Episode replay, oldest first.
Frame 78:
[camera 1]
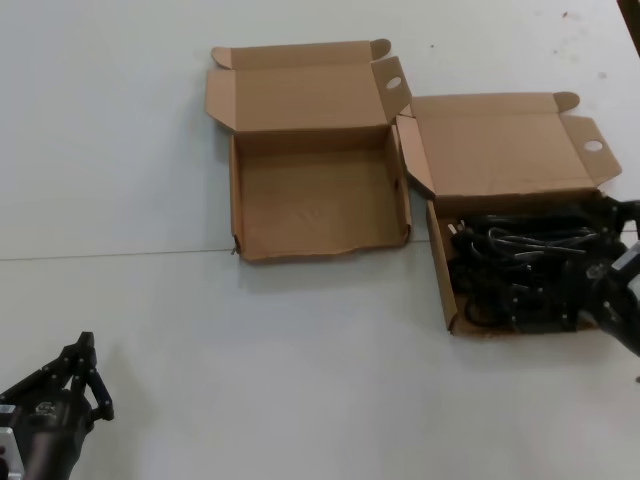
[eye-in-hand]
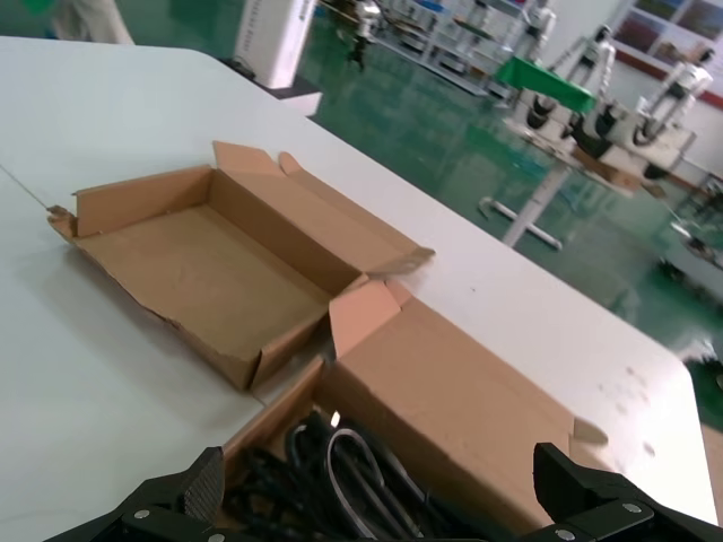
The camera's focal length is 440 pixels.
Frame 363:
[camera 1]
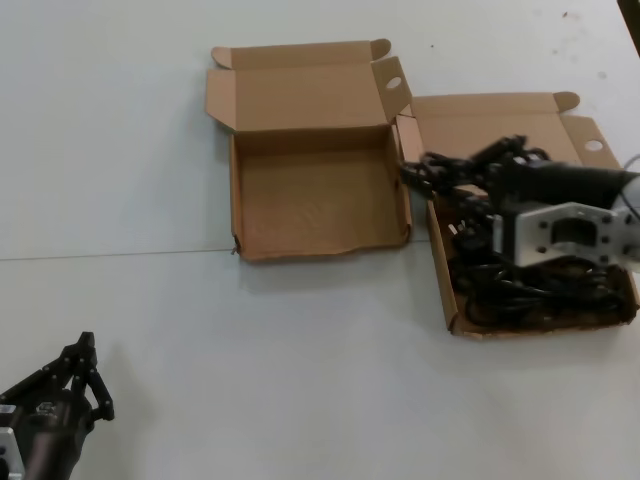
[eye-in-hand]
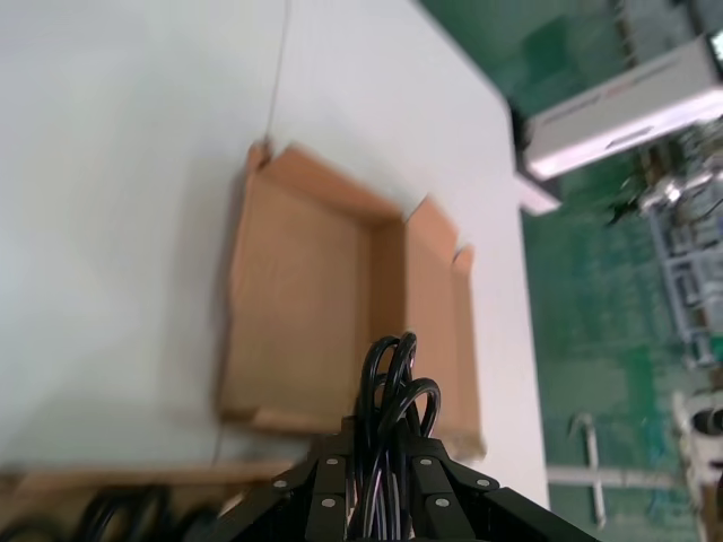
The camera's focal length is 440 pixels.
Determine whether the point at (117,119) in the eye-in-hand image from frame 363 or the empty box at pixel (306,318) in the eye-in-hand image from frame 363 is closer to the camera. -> the point at (117,119) in the eye-in-hand image from frame 363
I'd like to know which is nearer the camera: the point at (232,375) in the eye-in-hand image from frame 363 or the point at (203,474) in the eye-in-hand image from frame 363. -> the point at (203,474) in the eye-in-hand image from frame 363
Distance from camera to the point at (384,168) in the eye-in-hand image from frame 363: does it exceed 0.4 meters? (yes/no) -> yes
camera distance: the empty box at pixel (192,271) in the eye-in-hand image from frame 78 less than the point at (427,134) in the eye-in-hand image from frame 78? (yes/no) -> yes
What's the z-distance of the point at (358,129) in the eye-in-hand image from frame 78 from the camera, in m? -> 3.14 meters
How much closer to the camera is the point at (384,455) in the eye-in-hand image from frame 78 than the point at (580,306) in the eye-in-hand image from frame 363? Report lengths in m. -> 2.79 meters
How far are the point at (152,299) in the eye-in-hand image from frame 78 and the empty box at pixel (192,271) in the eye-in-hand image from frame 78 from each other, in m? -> 0.06 meters
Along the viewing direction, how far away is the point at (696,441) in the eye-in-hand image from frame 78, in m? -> 0.56 meters
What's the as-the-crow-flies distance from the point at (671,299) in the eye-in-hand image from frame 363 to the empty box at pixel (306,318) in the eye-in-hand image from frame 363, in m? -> 5.09 meters
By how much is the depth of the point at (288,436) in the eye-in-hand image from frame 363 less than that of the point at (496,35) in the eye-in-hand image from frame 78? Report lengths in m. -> 4.22 meters
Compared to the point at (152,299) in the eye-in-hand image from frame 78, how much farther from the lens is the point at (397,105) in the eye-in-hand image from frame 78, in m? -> 3.46 meters
